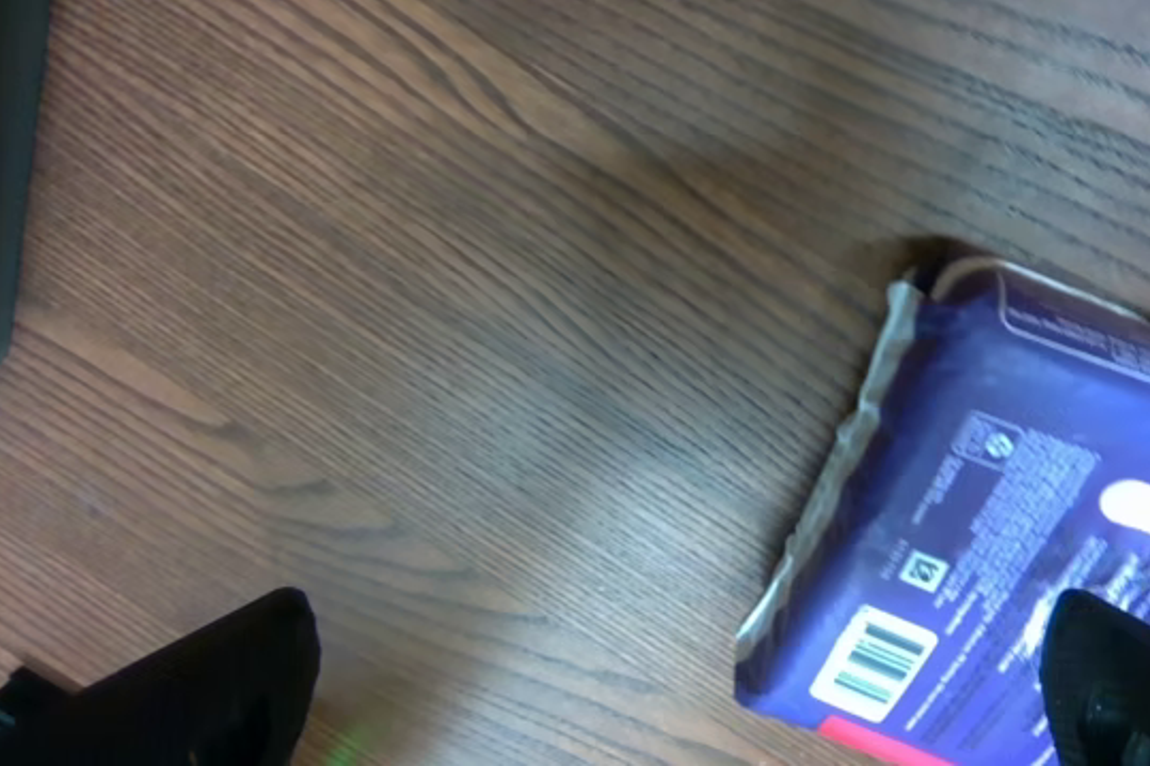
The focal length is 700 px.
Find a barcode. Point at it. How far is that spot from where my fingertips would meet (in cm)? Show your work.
Where the fingertips would meet: at (659, 629), depth ≈ 9.5 cm
Barcode: at (884, 647), depth ≈ 16.2 cm
Ahead = object depth - fingertip depth = 16.2 - 9.5 = 6.7 cm
Right of the fingertips ≈ 5.2 cm
Down from the fingertips ≈ 2.8 cm
Straight-line distance = √(ahead² + right² + down²) = √(6.7² + 5.2² + 2.8²) = 8.9 cm
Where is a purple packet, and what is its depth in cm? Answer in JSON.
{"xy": [1074, 449], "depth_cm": 13.7}
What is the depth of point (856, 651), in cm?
16.5
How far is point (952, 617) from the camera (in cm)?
15.5
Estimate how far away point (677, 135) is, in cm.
18.4
